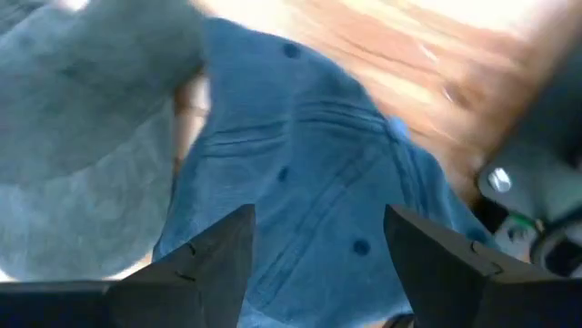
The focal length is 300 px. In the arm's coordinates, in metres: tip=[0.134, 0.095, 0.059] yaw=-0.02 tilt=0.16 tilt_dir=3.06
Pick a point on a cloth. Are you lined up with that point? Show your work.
Cloth: pixel (300, 153)
Spot straight below the gripper: (333, 153)
Gap right in the image: about -0.020 m
Gap up in the image: about 0.000 m
Image right, in the arm's axes = (cos(yaw), sin(yaw)) = (cos(-0.02), sin(-0.02)) = (1.000, -0.020)
Image up, in the arm's axes = (-sin(yaw), cos(yaw)) = (0.020, 1.000)
Move = gap right * image right + gap up * image up = -0.020 * (1.000, -0.020) + 0.000 * (0.020, 1.000) = (-0.020, 0.000) m
New position = tip + move = (0.134, 0.095) + (-0.020, 0.000) = (0.114, 0.095) m
Length of the move = sqrt((-0.020)^2 + 0.000^2) = 0.02000 m
Lined up (within 0.02 m)? 0.02000 >= 0.02, so no
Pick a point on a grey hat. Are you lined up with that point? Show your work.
Grey hat: pixel (97, 62)
Spot straight below the gripper: (333, 153)
Gap right in the image: about -0.152 m
Gap up in the image: about 0.052 m
Image right, in the arm's axes = (cos(yaw), sin(yaw)) = (cos(-0.02), sin(-0.02)) = (1.000, -0.020)
Image up, in the arm's axes = (-sin(yaw), cos(yaw)) = (0.020, 1.000)
Move = gap right * image right + gap up * image up = -0.152 * (1.000, -0.020) + 0.052 * (0.020, 1.000) = (-0.151, 0.055) m
New position = tip + move = (0.134, 0.095) + (-0.151, 0.055) = (-0.017, 0.150) m
Length of the move = sqrt((-0.151)^2 + 0.055^2) = 0.161 m
Lined up (within 0.02 m)? 0.161 >= 0.02, so no
